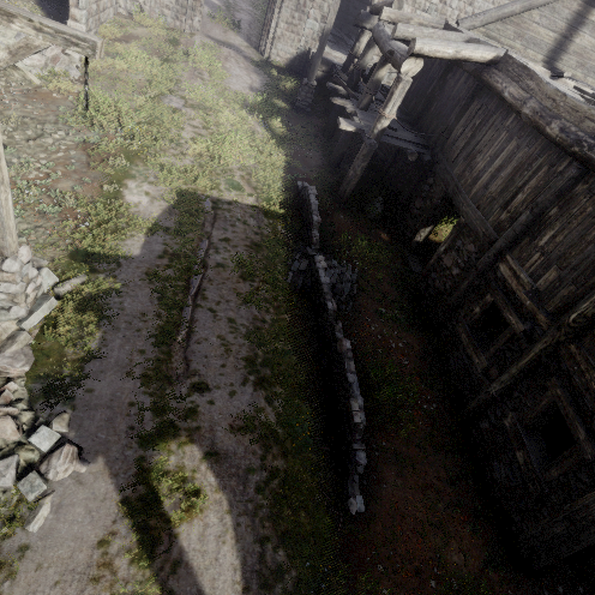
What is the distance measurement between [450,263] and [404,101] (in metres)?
8.24

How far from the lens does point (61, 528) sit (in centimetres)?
501

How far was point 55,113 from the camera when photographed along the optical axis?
11.1 m

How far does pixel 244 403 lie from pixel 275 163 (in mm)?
8972

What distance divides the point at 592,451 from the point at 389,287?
5.99 m

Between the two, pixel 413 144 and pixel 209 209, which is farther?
pixel 413 144

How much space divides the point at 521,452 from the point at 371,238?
286 inches

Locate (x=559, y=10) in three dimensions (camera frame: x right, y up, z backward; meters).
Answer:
(9.25, 10.16, -13.09)

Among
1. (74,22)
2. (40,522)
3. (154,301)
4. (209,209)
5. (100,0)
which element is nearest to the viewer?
(40,522)

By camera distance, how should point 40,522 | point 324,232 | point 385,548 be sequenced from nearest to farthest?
point 40,522
point 385,548
point 324,232

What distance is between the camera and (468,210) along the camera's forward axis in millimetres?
9749

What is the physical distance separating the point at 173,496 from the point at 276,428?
1938 millimetres

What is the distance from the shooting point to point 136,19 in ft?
56.2

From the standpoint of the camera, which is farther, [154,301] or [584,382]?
[154,301]

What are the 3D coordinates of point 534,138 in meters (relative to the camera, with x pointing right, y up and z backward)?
(5.27, 3.54, -8.33)

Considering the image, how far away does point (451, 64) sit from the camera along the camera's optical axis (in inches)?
476

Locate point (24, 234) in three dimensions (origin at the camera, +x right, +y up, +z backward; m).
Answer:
(-5.62, 1.31, -8.03)

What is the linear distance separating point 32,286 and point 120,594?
4.86m

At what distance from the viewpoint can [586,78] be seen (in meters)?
14.7

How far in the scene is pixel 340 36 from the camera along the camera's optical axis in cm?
2231

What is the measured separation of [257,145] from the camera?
1340 centimetres

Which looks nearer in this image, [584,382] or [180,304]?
[584,382]

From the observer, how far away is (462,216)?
9910 mm
